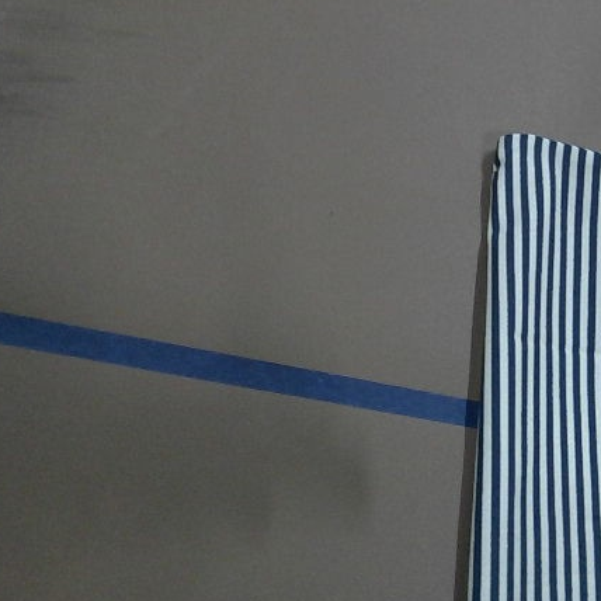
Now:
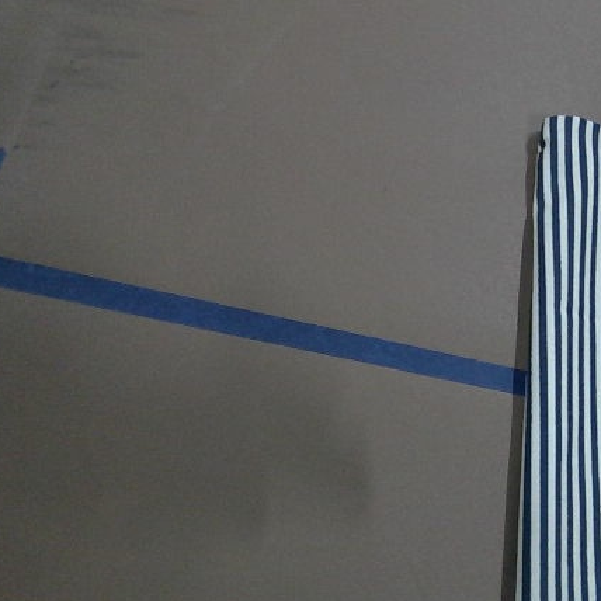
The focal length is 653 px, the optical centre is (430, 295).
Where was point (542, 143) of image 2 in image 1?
[497, 163]
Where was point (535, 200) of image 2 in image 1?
[490, 222]
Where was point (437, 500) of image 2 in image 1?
[383, 542]
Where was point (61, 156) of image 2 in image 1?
out of view
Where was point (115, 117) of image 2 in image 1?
[44, 145]
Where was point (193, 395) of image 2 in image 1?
[122, 438]
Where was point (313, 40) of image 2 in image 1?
[257, 59]
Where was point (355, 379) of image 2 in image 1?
[297, 417]
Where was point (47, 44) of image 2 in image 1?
out of view
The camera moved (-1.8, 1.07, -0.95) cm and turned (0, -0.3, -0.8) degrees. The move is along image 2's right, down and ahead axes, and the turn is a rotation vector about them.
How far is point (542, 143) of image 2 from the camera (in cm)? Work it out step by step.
Same point in image 1: (497, 163)
Lens distortion: small
Corrected for the turn = (497, 163) rotated by (0, 0.3, 0.8) degrees = (502, 164)
Parallax in x = 502 − 542 = -40 px
Pixels from centre = 502 − 430 = 72 px
Depth = (focal length × move right − pixels from centre × move ahead) / parallax = (653 × (-1.8) − 72 × (-0.95)) / (-40) = (-1175.4 − (-68.4)) / (-40) = -1107 / (-40) = 27.7 cm
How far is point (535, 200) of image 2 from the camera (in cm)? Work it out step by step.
Same point in image 1: (490, 222)
Lens distortion: small
Corrected for the turn = (490, 222) rotated by (0, 0.3, 0.8) degrees = (494, 223)
Parallax in x = 494 − 535 = -41 px
Pixels from centre = 494 − 430 = 64 px
Depth = (focal length × move right − pixels from centre × move ahead) / parallax = (653 × (-1.8) − 64 × (-0.95)) / (-41) = (-1175.4 − (-60.8)) / (-41) = -1114.6 / (-41) = 27.2 cm
